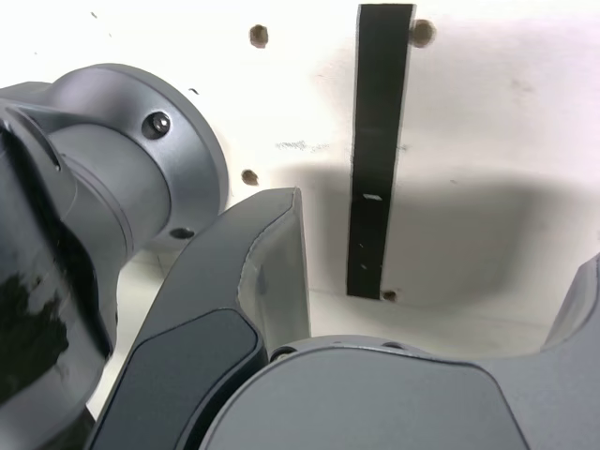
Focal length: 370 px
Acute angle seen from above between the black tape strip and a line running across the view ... 88 deg
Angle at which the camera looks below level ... 53 deg
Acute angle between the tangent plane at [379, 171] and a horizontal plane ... 0 deg
